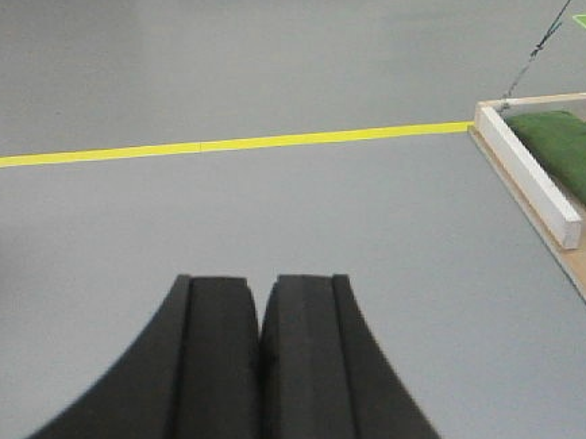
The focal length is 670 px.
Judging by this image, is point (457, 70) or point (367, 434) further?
point (457, 70)

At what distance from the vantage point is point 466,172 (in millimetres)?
1706

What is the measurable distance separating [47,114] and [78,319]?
0.93m

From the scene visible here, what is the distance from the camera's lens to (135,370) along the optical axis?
0.336 feet

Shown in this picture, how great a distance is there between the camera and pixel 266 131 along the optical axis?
1.91 meters

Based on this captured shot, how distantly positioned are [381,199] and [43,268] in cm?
79.5

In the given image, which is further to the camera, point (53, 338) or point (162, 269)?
point (162, 269)

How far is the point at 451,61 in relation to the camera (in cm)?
224.3

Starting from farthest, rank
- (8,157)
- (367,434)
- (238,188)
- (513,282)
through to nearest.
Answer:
(8,157)
(238,188)
(513,282)
(367,434)

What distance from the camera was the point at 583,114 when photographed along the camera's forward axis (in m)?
1.83

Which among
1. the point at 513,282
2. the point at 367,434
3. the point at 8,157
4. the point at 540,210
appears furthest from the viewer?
the point at 8,157

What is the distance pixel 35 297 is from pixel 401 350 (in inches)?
29.46

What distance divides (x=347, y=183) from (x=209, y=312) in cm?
157.3

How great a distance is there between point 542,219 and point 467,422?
57.3 cm

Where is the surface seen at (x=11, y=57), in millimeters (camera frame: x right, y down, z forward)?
(-1036, -594, 2368)

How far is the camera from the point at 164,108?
2027 mm

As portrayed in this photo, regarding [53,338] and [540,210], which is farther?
[540,210]

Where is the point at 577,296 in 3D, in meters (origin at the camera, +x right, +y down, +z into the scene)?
(0.557, 0.148, 1.362)

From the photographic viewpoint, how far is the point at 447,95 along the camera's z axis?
80.91 inches

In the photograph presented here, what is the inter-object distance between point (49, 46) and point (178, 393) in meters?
2.60

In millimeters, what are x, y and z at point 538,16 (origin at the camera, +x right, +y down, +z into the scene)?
(939, -778, 2540)

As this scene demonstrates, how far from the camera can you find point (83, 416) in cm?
9.1

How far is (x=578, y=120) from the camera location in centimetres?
173.2
